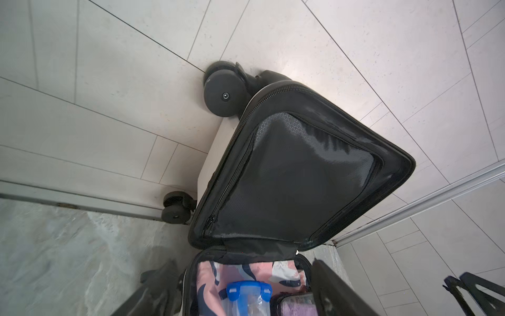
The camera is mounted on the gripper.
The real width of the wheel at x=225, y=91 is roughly 5.7 cm.
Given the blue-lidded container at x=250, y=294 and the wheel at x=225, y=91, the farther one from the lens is the blue-lidded container.
